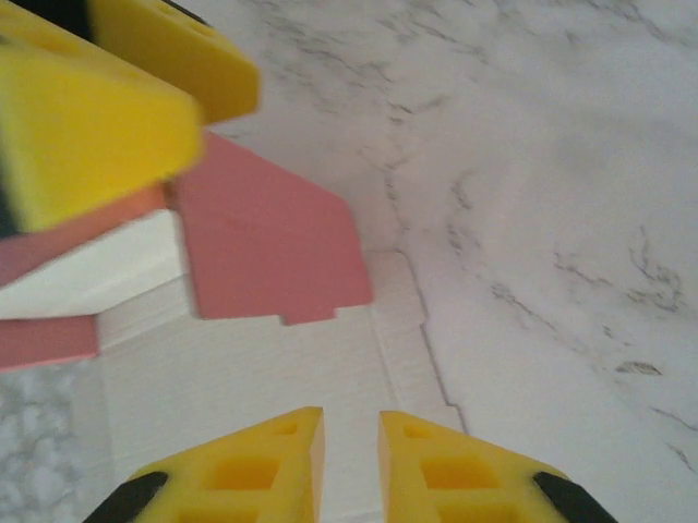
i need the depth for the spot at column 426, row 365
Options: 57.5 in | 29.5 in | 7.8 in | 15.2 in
7.8 in
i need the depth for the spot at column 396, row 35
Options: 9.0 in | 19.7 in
9.0 in
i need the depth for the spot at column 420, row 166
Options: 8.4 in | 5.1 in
8.4 in
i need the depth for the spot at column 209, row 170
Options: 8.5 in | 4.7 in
4.7 in
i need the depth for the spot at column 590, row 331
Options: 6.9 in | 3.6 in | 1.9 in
6.9 in
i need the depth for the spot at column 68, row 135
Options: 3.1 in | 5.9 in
3.1 in
